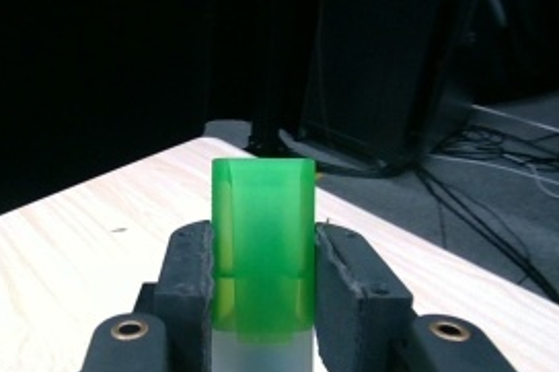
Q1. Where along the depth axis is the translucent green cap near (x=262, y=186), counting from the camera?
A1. 9.3 centimetres

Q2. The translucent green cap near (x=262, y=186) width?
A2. 2.1 centimetres

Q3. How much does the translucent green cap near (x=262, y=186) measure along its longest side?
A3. 3.7 centimetres

